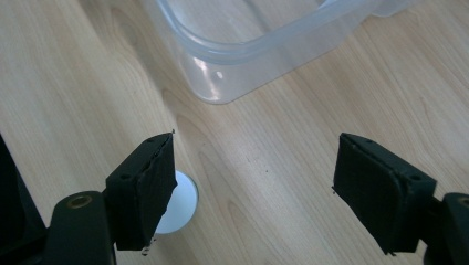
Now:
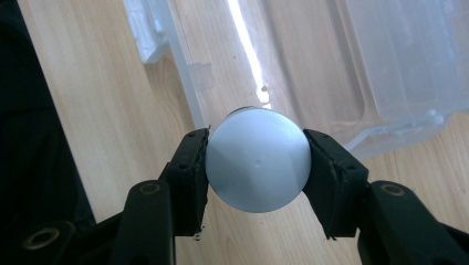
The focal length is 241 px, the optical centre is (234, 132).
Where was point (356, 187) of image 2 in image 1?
on the gripper
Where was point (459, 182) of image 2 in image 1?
[463, 82]
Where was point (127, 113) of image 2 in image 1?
[74, 72]
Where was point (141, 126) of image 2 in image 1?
[93, 84]
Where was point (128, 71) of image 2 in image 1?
[70, 26]
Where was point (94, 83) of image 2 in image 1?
[27, 45]
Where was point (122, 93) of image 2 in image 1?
[64, 51]
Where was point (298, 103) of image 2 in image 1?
[271, 30]
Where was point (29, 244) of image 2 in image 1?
on the gripper
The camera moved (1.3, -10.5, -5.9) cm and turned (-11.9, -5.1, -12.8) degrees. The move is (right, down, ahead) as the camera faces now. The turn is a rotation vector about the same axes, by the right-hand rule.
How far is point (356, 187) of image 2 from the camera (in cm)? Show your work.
Same point in image 1: it moves with the camera, so can't triangulate
Estimated depth ~ 7.0 cm
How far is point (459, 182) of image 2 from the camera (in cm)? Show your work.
Same point in image 1: (463, 82)
Lens distortion: small
Without the rotation = (463, 82) rotated by (11.9, 5.1, 12.8) degrees = (533, 84)
Shift in y = 84 - 182 = -98 px
Pixels from centre = 84 - 132 = -48 px
Depth = (focal length * move down - pixels from centre * move ahead) / shift = (241 * (-10.5) - (-48) * (-5.9)) / (-98) = (-2530.5 - 283.2) / (-98) = -2813.7 / (-98) = 28.7 cm
